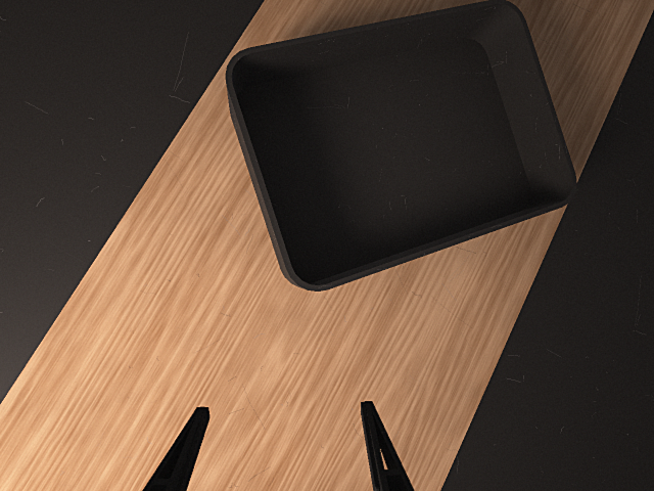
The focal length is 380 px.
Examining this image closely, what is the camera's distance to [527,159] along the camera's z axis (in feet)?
0.947

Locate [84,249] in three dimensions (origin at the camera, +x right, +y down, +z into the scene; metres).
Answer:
(-0.150, 0.002, 0.232)

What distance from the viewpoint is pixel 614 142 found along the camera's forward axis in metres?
0.318

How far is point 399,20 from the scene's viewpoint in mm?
238

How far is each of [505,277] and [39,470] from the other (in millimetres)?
331

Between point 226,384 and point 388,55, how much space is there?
0.258m

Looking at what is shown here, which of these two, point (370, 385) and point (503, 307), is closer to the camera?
point (370, 385)

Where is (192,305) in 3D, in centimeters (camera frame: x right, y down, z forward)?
(-8.7, 3.9, 24.2)

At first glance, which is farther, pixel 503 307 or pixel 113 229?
pixel 503 307

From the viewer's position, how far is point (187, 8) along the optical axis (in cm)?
25.4

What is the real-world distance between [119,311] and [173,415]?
74mm

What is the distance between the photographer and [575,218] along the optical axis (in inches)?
12.03

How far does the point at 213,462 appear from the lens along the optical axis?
0.239 meters

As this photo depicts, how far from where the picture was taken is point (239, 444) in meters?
0.242

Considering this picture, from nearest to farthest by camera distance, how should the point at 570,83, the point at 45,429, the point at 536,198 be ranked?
1. the point at 45,429
2. the point at 536,198
3. the point at 570,83

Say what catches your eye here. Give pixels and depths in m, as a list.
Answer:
- tray [396, 139]: 0.275 m

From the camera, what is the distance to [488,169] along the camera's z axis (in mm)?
289

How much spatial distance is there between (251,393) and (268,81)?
210 mm
